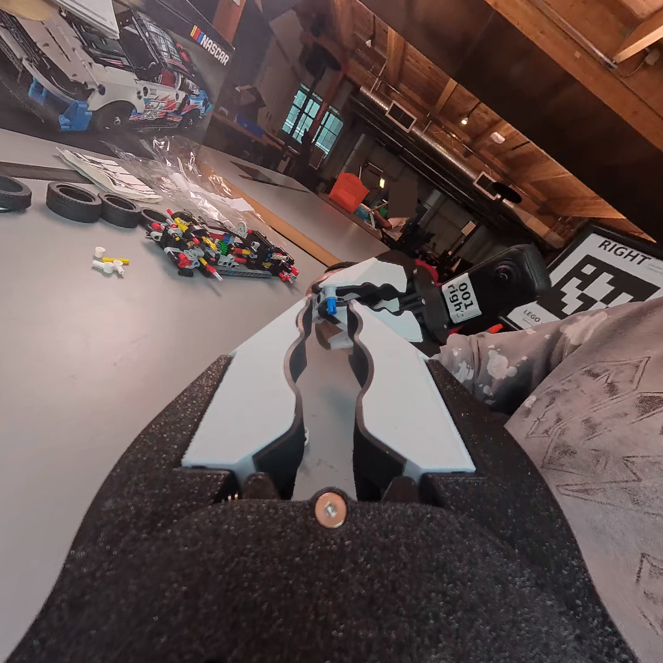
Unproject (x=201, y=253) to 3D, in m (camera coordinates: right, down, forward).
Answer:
(-0.162, -0.096, 0.345)

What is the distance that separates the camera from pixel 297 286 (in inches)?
20.18

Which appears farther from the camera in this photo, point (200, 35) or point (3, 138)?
point (200, 35)

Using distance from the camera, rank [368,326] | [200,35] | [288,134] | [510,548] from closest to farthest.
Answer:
[510,548], [368,326], [200,35], [288,134]

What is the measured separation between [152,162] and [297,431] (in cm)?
63.3

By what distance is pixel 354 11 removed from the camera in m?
4.473

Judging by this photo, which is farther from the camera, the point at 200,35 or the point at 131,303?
the point at 200,35

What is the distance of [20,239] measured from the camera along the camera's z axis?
240mm

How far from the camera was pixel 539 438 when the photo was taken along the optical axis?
0.885ft

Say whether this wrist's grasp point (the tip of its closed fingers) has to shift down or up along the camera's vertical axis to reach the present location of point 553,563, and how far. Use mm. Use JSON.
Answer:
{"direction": "down", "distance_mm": 55}

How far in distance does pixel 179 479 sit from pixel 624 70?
188.05 inches

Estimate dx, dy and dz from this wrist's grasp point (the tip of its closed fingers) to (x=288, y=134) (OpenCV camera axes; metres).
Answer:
(-0.698, -3.162, 4.325)

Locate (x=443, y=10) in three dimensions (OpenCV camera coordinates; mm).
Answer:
(1202, -3457, 2993)

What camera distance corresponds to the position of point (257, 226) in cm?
61.4

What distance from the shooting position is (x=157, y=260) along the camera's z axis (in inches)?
12.94

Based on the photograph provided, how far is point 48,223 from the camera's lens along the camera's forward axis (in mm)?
272

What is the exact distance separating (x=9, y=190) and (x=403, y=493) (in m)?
0.418

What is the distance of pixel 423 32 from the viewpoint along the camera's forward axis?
3210 mm

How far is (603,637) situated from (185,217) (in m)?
0.401

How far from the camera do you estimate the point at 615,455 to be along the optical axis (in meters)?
0.207

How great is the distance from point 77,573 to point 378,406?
0.219 ft

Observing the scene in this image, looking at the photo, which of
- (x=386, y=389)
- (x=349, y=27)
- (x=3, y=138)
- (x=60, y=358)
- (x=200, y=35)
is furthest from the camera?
(x=349, y=27)

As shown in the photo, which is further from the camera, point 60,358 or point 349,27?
point 349,27

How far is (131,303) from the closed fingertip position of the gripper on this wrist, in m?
0.211

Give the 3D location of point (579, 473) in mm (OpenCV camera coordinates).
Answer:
(194, 111, 217)

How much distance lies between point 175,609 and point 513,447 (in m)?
0.073

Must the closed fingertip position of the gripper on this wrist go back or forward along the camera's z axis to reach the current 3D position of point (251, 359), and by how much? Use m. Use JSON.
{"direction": "back", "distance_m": 0.059}
